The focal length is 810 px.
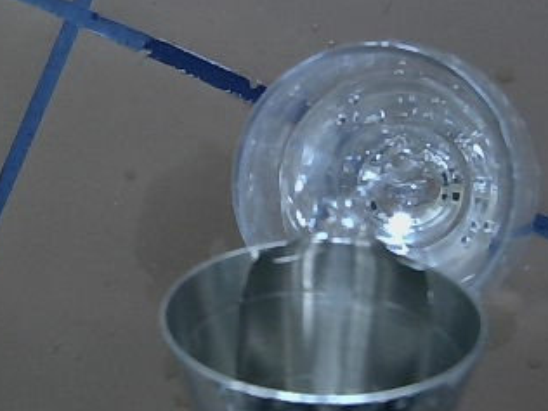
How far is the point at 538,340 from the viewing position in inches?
14.13

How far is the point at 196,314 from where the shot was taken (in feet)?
0.618

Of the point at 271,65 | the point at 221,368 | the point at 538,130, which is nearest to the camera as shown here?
the point at 221,368

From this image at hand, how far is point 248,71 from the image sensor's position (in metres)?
0.389

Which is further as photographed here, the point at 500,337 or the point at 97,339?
the point at 97,339

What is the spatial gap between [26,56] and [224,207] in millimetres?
134

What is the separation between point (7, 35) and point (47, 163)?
0.238 ft

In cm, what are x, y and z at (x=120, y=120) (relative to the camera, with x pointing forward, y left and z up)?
(40.5, 7.8, 4.3)

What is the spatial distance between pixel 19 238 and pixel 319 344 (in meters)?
0.264

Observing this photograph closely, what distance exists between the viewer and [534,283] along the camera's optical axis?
359 mm

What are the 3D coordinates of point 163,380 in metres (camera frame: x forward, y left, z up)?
(0.401, 0.054, -0.086)

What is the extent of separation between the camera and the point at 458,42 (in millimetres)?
365

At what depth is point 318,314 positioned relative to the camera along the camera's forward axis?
0.200 metres

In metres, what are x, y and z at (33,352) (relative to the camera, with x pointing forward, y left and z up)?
(0.418, 0.124, -0.076)

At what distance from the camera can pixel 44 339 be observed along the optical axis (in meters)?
0.416

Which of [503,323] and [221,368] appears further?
[503,323]

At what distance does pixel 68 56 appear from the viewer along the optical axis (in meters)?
0.411

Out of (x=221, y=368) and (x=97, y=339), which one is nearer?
(x=221, y=368)

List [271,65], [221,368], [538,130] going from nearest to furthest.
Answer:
[221,368] < [538,130] < [271,65]

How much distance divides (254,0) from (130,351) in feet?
0.602

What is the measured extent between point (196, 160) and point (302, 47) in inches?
2.97

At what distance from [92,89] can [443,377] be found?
0.943 ft

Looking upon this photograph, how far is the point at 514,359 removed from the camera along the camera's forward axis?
36.1cm
